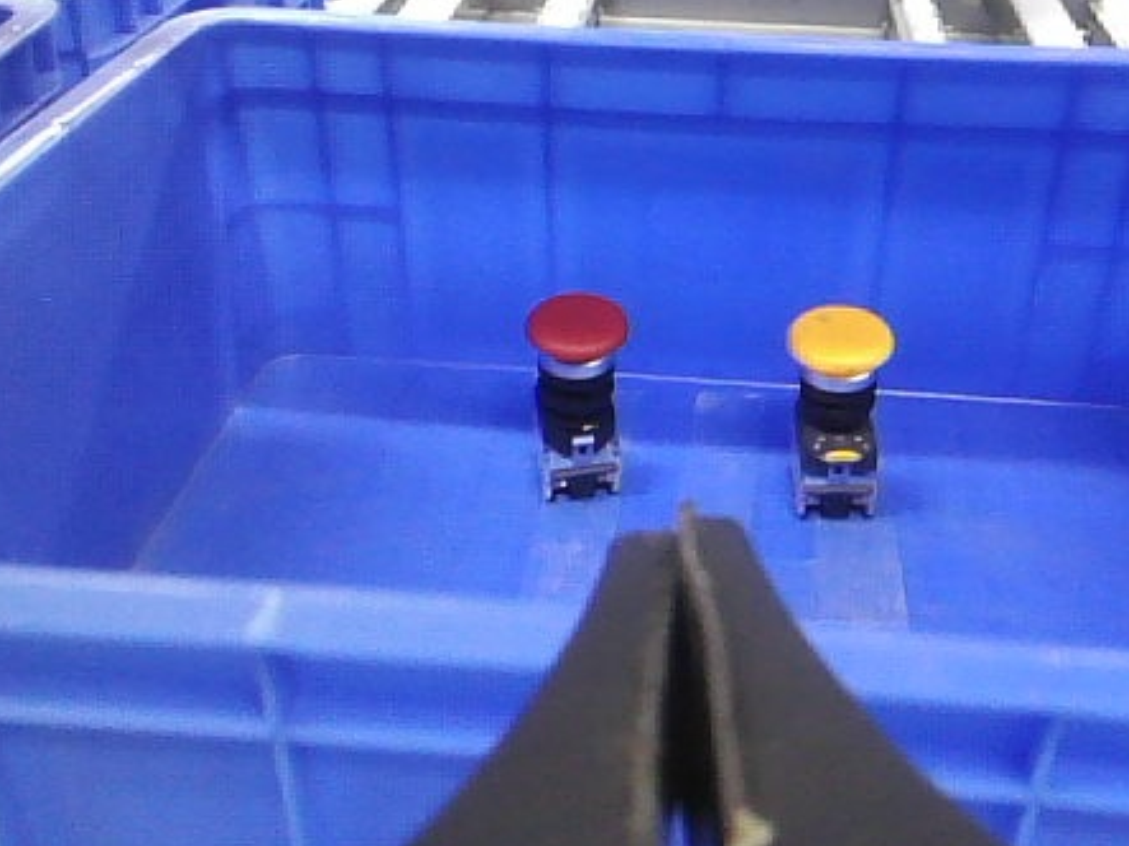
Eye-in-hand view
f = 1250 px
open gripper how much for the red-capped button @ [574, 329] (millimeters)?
The red-capped button @ [574, 329]: about 37 mm.
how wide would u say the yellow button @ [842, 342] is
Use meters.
Roughly 0.037 m.
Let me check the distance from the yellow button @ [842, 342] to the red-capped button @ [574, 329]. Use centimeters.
Looks like 9.8 cm.
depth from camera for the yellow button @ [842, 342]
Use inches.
17.9 in or so.
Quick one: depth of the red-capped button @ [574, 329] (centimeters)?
46.1 cm, roughly.
